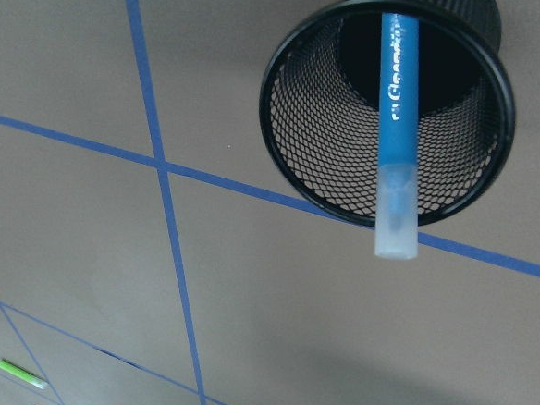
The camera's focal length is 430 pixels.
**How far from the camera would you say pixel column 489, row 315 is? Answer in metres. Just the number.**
0.317

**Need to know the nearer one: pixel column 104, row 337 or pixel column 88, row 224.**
pixel column 88, row 224

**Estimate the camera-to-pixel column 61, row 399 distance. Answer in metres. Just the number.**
0.954

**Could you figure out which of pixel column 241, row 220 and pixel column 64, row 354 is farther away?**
pixel column 64, row 354

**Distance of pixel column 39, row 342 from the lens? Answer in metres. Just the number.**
0.772

